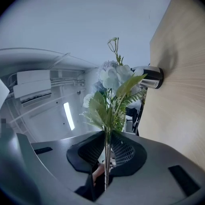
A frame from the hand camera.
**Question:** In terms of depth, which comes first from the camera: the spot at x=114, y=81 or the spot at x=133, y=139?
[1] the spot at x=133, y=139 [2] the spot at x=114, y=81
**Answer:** 1

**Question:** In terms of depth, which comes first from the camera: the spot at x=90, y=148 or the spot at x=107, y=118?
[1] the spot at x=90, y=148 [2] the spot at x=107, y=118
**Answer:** 1

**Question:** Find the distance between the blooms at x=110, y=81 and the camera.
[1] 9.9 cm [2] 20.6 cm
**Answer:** 1

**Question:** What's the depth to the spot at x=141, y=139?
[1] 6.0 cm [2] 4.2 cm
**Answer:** 1

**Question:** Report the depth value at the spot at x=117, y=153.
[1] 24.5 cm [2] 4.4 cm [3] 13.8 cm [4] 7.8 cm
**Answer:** 4

